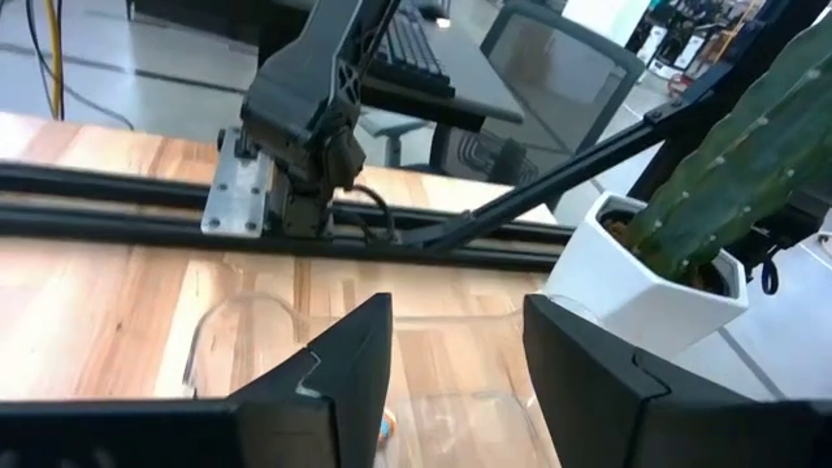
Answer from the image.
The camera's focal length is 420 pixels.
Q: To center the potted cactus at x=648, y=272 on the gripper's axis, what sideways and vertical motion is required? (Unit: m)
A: right by 0.151 m, down by 0.069 m
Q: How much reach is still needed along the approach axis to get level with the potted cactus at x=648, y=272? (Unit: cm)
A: approximately 17.4 cm
